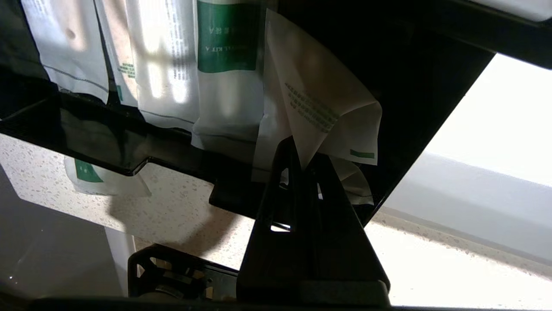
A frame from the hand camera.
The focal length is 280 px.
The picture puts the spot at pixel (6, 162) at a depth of 26.4 cm.
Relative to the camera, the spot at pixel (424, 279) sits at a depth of 24.2 cm.
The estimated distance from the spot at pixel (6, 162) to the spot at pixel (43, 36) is 19.4 cm.
